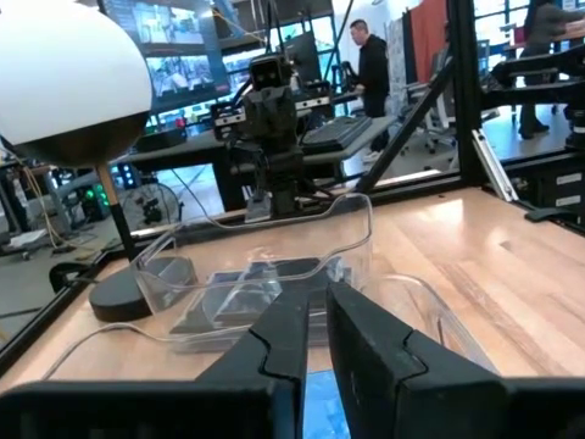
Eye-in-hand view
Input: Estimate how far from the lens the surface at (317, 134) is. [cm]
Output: 114
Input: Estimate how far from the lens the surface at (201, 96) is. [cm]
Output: 148
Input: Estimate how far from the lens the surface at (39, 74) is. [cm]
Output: 42
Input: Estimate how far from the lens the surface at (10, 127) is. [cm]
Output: 43
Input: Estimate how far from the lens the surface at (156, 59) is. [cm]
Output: 125
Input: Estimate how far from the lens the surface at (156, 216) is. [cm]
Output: 328
